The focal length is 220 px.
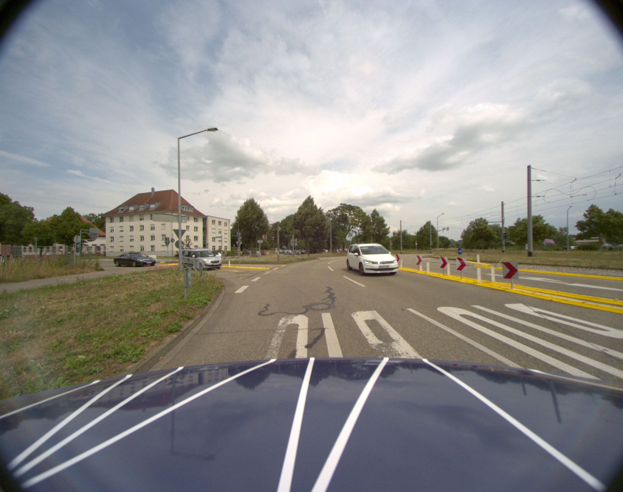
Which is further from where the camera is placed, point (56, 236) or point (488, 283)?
point (56, 236)

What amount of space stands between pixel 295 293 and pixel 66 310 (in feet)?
21.5

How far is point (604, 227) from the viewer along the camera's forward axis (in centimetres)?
4867

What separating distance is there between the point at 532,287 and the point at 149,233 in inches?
2774

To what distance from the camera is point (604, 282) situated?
24.2 ft

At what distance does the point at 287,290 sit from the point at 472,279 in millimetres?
7164

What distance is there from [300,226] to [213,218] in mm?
39133

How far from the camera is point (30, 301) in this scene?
23.6ft

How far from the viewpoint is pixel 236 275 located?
14400mm

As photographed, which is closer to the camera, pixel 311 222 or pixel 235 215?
pixel 311 222

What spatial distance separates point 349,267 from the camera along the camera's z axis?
14.2m

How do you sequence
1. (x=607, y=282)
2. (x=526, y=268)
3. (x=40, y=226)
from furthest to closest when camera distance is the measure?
(x=40, y=226), (x=526, y=268), (x=607, y=282)

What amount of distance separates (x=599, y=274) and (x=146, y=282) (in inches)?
783

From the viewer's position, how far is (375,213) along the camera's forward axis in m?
54.5

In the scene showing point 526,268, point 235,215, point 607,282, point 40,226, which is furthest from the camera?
point 40,226

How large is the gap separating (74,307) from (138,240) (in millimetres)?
64598

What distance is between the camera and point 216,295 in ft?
24.6

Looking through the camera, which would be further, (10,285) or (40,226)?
(40,226)

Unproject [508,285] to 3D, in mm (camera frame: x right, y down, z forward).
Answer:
(6247, 1178, 6974)

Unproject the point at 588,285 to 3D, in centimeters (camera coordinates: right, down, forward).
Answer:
(889, 118, 704)

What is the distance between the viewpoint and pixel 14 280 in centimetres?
1166

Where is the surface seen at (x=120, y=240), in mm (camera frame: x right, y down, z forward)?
(-52698, -2236, 60033)

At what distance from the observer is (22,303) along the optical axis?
696cm
